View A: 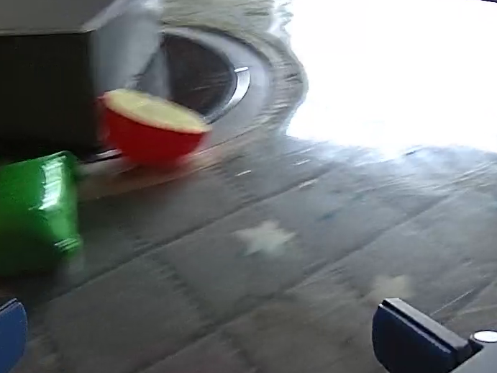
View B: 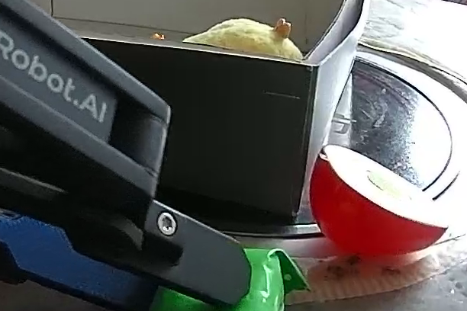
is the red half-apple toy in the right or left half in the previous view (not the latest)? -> left
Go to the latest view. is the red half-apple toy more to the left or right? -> right
